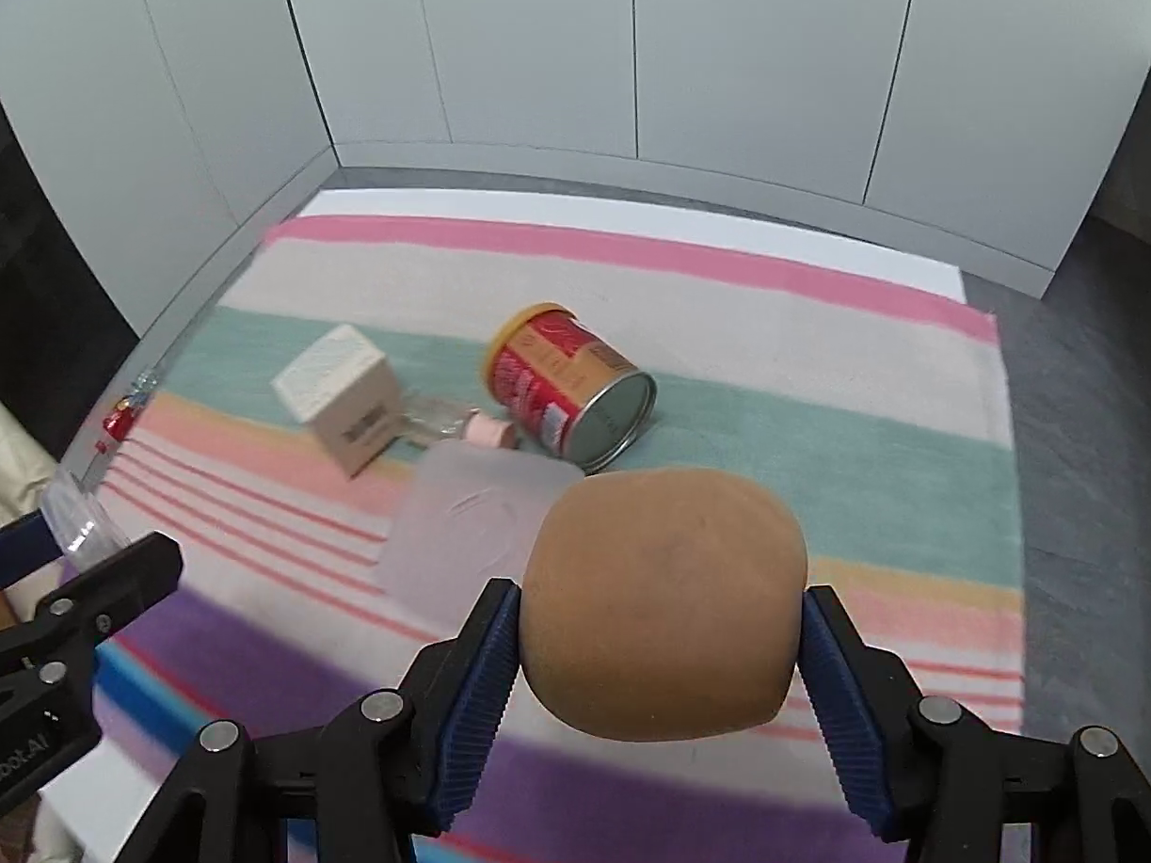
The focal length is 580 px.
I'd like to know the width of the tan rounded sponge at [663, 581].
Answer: Approximately 5.6 centimetres
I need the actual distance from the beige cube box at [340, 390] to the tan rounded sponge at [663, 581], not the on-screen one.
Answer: Approximately 20.3 centimetres
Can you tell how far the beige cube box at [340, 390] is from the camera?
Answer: Approximately 24.1 centimetres
